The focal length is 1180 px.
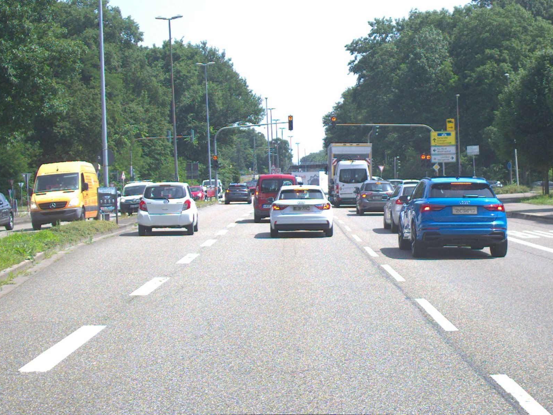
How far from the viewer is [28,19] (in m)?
59.3

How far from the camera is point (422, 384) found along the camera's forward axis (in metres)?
8.80

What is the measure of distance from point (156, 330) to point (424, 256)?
12004 millimetres

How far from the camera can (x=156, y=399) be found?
824cm

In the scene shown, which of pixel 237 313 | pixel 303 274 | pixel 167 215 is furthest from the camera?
pixel 167 215

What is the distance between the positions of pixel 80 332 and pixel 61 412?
4.07 m

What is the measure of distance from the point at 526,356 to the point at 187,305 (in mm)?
5276

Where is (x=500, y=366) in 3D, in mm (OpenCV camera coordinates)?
(1831, 1289, 9658)

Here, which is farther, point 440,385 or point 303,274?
point 303,274

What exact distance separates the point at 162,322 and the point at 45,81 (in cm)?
5252

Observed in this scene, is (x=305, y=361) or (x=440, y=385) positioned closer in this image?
(x=440, y=385)

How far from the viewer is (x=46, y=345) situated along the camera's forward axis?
10977 mm

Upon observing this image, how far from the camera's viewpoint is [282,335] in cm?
1167

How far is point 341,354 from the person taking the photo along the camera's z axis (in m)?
10.4

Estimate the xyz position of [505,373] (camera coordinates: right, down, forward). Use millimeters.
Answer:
(1810, 1300, 9329)

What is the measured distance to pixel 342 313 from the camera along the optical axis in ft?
44.2

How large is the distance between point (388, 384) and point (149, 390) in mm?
1768

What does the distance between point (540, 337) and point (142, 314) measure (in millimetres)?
4643

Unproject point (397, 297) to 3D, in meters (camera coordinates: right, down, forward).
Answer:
(1.58, 1.16, 15.37)

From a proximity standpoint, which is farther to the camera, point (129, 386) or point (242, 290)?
point (242, 290)

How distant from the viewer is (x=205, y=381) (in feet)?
29.1

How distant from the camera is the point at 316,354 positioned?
10377mm

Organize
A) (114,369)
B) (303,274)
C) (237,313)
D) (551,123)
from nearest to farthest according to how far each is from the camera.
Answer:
(114,369), (237,313), (303,274), (551,123)
